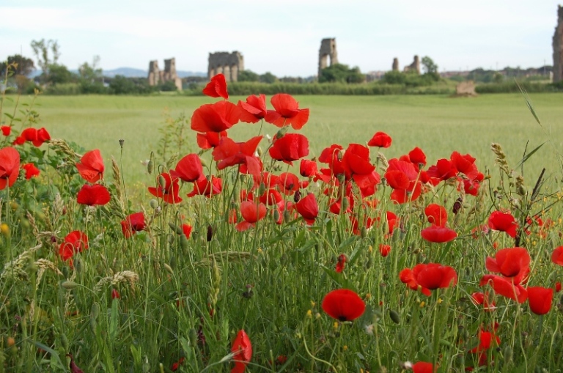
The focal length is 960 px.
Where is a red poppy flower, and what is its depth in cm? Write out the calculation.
Pixel: (429, 277)
Endpoints: (399, 278), (457, 276)
Size in the image = √((457 - 399)² + (278 - 276)²) = 58 px
True size ≈ 8.2 cm
Distance = focal length × true size / size in the image = 960 × 8.2 / 58 = 135.7 cm
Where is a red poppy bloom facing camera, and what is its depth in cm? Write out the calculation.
Pixel: (286, 112)
Endpoints: (270, 101), (306, 121)
Size in the image = √((306 - 270)² + (121 - 101)²) = 41 px
True size ≈ 6.0 cm
Distance = focal length × true size / size in the image = 960 × 6.0 / 41 = 140.5 cm
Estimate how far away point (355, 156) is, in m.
1.39
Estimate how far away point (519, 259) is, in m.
1.38
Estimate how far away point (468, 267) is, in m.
1.42
